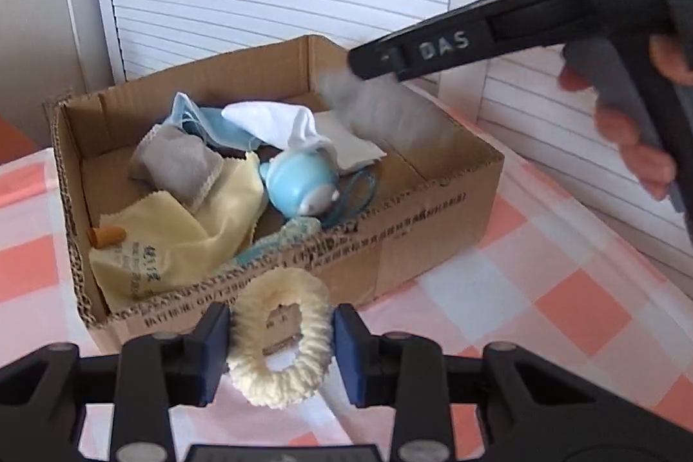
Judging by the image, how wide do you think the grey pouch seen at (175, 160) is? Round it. ~4 cm
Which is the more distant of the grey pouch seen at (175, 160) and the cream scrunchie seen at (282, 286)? the grey pouch
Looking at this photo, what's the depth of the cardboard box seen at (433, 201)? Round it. ~26 cm
